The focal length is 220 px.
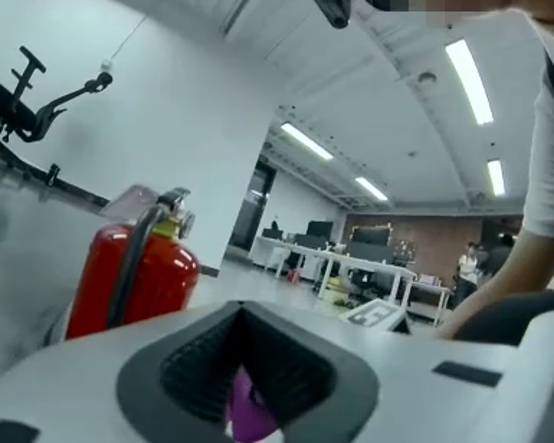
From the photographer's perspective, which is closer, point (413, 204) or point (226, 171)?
point (226, 171)

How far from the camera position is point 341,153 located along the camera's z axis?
4468 mm

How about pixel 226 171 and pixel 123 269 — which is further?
pixel 226 171

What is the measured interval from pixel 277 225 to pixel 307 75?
3.327m

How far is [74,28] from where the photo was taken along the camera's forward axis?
1.089 metres

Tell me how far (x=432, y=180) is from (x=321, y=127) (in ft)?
8.999

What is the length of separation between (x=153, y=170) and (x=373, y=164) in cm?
430.9

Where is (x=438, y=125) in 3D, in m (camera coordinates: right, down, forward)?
(2.489, -1.356, 2.803)

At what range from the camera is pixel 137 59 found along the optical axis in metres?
1.553

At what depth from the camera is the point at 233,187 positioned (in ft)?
7.649

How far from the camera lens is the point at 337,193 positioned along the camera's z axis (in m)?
6.239

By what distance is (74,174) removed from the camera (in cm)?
136.8

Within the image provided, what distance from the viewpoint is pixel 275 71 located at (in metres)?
2.535

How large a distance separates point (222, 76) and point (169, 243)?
2588mm

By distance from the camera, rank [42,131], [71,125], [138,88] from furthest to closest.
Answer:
[138,88], [71,125], [42,131]

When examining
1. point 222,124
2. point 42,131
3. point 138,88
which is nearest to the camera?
point 42,131

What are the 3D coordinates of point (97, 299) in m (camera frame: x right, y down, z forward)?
(-0.163, 0.079, 0.158)

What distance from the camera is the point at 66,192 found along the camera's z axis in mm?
1338

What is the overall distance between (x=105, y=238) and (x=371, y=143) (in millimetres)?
4320

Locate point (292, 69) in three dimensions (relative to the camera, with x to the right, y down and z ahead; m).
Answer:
(0.276, -2.054, 2.572)

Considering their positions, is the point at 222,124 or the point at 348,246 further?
the point at 348,246

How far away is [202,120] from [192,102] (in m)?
0.217

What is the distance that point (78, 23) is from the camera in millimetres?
1100
